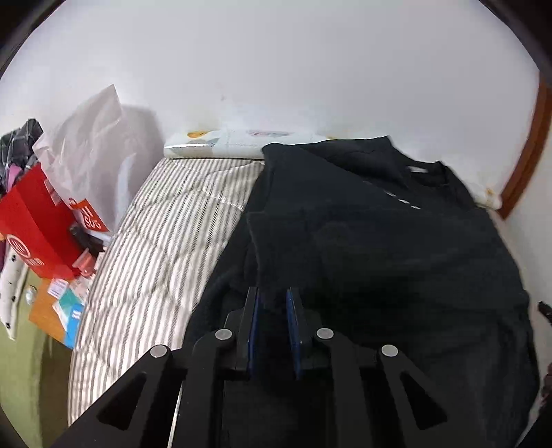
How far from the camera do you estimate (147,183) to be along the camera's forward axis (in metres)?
0.280

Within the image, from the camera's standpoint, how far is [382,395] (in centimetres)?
5.1

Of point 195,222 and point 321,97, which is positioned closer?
point 195,222

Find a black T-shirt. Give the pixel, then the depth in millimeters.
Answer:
(380, 241), 198 millimeters

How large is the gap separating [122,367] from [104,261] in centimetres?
12.6

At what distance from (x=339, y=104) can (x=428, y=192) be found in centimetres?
22.5

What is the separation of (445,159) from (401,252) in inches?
14.19

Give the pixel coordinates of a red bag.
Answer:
(35, 224)

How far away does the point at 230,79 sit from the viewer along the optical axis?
0.271m

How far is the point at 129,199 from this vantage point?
314 mm

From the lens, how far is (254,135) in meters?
0.312

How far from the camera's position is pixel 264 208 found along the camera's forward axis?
23.2cm

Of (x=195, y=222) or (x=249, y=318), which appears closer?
(x=249, y=318)

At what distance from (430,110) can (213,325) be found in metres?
0.489

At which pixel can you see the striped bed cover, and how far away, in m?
[166,234], 0.221 m

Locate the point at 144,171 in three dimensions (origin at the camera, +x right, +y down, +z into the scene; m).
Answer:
(-0.234, -0.123, 0.327)

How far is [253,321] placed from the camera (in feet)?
0.294

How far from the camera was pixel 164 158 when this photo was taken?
330 mm

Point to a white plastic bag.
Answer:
(93, 138)

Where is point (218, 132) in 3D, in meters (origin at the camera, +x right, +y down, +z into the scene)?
(-0.091, -0.177, 0.317)

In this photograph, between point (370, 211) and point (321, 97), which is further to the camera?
point (321, 97)
